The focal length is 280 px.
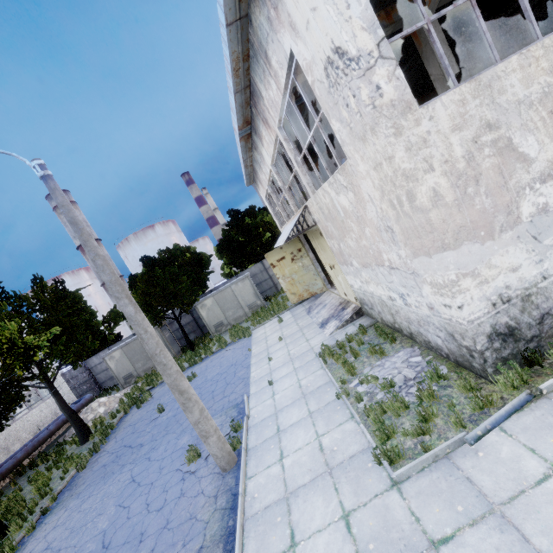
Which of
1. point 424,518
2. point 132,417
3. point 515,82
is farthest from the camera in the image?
point 132,417

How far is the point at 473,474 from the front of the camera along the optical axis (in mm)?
4238

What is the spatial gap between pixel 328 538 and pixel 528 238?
6.40 m

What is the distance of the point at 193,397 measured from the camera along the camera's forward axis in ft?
23.4

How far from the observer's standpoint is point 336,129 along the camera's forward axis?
5.94 meters

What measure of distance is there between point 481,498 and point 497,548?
59cm

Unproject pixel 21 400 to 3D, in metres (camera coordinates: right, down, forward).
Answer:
(-10.65, 5.17, 11.53)

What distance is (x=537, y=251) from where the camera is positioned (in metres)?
5.32

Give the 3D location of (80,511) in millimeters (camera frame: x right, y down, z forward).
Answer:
(-6492, 7810, 9172)

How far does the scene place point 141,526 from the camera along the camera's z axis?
7008 millimetres

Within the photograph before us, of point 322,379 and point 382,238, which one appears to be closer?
point 382,238

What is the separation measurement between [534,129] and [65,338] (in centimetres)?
1950

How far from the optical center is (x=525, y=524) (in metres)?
3.45

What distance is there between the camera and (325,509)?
495cm

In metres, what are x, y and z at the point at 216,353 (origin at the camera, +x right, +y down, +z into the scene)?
(-4.11, 5.30, 18.94)

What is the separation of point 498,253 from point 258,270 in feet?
77.1

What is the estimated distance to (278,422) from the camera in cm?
802

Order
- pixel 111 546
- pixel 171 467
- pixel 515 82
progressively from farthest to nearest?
pixel 171 467 > pixel 111 546 > pixel 515 82

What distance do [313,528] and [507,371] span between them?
14.6ft

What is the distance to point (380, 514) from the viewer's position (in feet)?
14.4

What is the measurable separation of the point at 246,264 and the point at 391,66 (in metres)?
25.9

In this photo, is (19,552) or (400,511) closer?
(400,511)

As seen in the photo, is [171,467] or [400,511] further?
[171,467]
